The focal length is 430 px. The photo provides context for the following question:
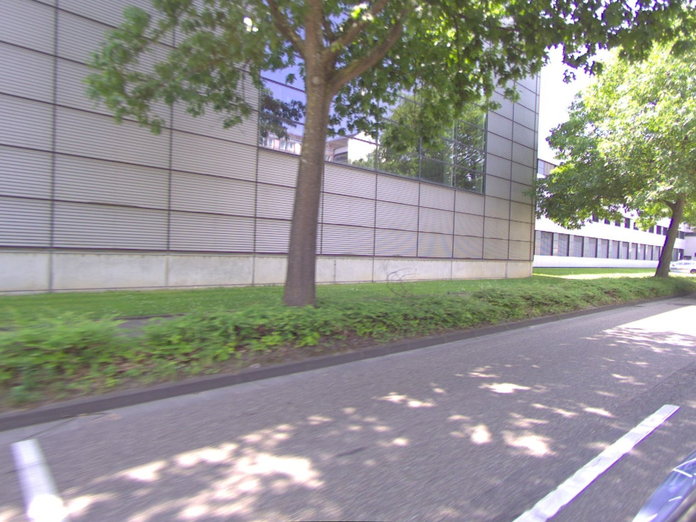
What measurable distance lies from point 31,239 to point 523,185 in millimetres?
23915

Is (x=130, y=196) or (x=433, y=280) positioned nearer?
(x=130, y=196)

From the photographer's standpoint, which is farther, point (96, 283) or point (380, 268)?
point (380, 268)

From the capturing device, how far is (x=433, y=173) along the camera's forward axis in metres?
29.6

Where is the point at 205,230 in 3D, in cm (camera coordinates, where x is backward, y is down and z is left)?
(-1279, -88, 424)

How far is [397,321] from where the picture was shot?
749 cm

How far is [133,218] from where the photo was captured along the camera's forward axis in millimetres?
11415

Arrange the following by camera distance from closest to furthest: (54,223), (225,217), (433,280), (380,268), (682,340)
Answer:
(682,340) < (54,223) < (225,217) < (380,268) < (433,280)

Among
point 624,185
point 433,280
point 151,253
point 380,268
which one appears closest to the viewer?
point 151,253

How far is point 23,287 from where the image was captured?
9.91 m

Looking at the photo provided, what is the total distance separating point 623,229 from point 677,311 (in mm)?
49885

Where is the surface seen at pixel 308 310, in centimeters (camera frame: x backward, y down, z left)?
(-653, 73, 60)

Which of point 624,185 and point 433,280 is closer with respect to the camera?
point 433,280

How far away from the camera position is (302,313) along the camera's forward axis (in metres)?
6.27

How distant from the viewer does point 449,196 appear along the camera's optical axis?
68.1 feet

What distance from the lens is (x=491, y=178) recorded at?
2329 cm

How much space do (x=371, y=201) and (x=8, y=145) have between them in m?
11.6

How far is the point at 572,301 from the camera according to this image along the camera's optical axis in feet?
39.4

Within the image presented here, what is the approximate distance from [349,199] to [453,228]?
6.94m

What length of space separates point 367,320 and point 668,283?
56.5 feet

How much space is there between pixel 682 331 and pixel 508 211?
15966 mm

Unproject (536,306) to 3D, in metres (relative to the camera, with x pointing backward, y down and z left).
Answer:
(-10.80, 1.08, -4.67)

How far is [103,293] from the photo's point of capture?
406 inches
